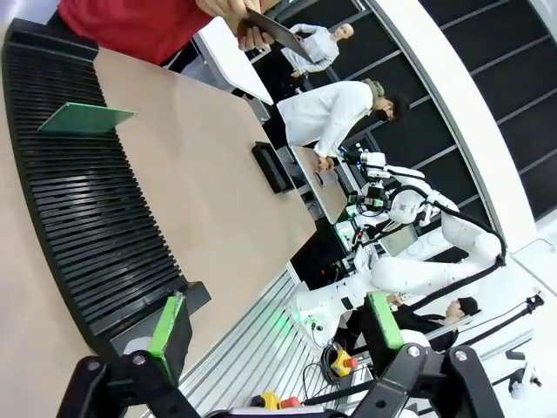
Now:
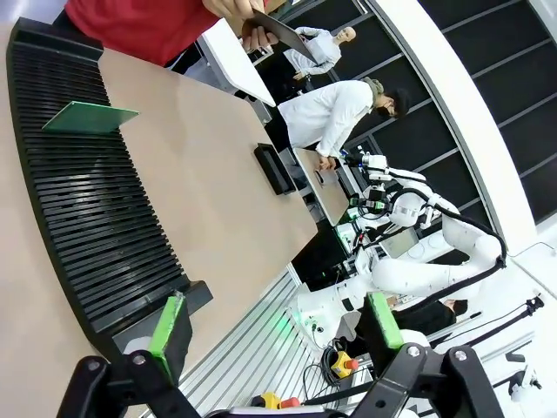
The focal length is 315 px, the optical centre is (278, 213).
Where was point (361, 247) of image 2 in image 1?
[360, 245]
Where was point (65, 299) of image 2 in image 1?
[62, 301]
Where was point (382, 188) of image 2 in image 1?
[380, 185]
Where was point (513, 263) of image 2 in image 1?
[512, 260]
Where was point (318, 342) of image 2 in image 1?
[317, 341]
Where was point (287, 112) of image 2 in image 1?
[286, 111]
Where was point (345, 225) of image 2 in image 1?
[344, 222]
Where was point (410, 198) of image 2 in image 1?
[409, 196]
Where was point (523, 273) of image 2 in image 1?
[523, 271]
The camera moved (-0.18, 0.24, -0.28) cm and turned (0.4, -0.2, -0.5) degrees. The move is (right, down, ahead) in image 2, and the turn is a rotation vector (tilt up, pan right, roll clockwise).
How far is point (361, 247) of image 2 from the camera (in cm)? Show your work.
In image 1: (360, 245)
Lens distortion: small
With the camera's turn undone = (360, 245) rotated by (-0.4, 0.2, 0.5) degrees = (361, 248)
Shift in y = 248 − 247 = 1 px, too small to triangulate
Estimated depth ≈ 240.0 cm
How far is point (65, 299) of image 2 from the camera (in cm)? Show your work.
In image 1: (62, 301)
Lens distortion: too large to triangulate
Estimated depth ≈ 26.2 cm
